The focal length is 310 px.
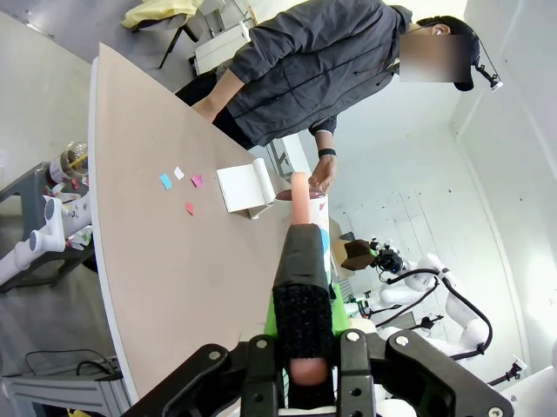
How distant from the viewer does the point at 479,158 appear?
3.31 m

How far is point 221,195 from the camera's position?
65.6cm

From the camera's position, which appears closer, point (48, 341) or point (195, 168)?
point (195, 168)

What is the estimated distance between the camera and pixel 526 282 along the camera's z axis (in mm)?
2792

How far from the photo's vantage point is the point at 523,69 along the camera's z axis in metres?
1.67

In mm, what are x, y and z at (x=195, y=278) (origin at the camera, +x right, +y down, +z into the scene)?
(-138, 82, 466)

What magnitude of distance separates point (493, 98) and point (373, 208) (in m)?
2.26

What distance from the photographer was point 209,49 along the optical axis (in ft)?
9.17

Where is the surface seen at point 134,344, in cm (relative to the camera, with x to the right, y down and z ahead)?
(-16.7, 13.3, 30.5)

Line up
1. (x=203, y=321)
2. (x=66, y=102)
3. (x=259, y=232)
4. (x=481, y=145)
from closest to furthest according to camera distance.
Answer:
(x=203, y=321)
(x=259, y=232)
(x=66, y=102)
(x=481, y=145)

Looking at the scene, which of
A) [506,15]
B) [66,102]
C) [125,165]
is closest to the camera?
[125,165]

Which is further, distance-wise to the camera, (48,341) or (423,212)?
(423,212)

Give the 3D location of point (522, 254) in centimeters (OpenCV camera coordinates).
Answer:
(260.1, 32.7, 275.0)

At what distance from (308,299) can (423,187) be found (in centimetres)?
438.3

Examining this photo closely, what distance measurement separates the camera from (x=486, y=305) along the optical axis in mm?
3365

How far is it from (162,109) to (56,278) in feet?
2.69

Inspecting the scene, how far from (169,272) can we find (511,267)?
4.04 metres

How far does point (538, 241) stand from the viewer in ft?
7.62

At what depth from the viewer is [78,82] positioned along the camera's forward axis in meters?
1.31

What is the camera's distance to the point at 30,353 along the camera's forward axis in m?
0.74

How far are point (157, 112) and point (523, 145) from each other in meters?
2.89

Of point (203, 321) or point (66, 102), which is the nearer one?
point (203, 321)

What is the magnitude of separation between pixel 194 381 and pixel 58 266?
46.74 inches
